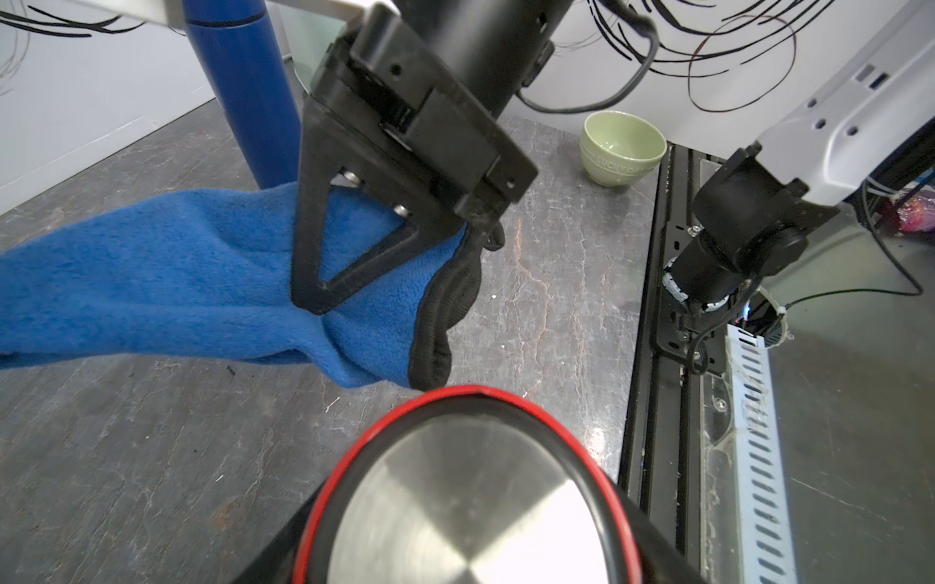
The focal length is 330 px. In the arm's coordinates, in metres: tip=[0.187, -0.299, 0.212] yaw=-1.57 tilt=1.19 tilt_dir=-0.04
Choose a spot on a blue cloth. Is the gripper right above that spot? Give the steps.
Blue cloth: at (163, 276)
Spot straight below the gripper: (444, 551)
Error right in the image ~ -0.103 m
Error up in the image ~ 0.053 m
Image right, in the arm's axes = (cos(yaw), sin(yaw)) = (cos(-1.57), sin(-1.57)) = (0.001, -1.000)
Image up, in the arm's axes = (-sin(yaw), cos(yaw)) = (1.000, 0.001)
Move = error right * image right + error up * image up = -0.103 * (0.001, -1.000) + 0.053 * (1.000, 0.001) = (0.053, 0.103) m
Goal = tip + move = (0.187, -0.299) + (0.053, 0.103) = (0.240, -0.196) m
Length of the move = sqrt(0.053**2 + 0.103**2) = 0.116 m
Lined up (within 0.02 m)? 0.116 >= 0.02, so no
